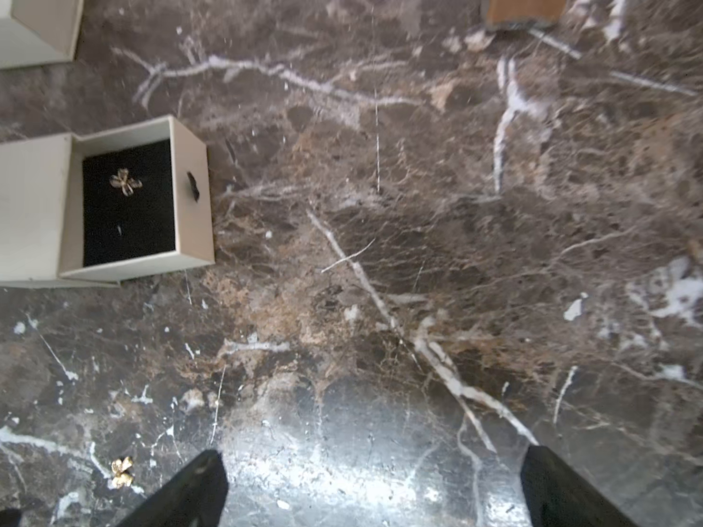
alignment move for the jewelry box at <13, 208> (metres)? Left: 0.21 meters, then up: 0.04 meters.
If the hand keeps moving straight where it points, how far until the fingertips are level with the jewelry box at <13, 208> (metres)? 0.12 meters.
